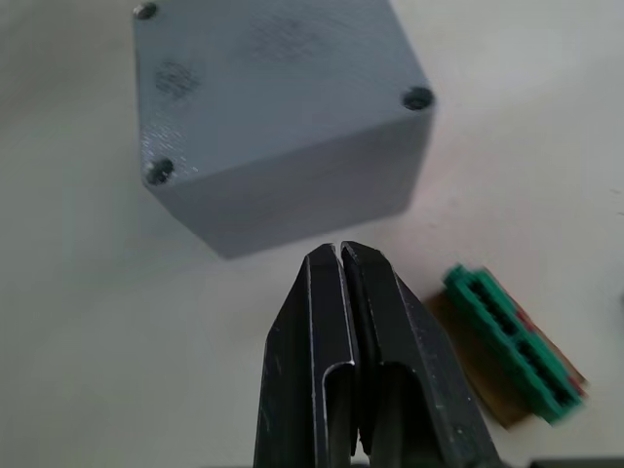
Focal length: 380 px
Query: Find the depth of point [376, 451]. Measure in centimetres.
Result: 6.4 centimetres
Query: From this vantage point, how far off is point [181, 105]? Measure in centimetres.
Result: 11.4 centimetres
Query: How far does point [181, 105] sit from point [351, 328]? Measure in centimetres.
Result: 8.7 centimetres
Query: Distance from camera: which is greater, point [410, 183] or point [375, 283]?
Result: point [410, 183]
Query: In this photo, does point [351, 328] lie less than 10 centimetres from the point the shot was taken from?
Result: yes
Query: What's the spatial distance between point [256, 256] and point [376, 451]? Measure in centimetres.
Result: 10.2 centimetres
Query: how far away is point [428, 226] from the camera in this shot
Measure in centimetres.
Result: 15.7 centimetres
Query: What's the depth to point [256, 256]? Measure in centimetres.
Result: 15.7 centimetres
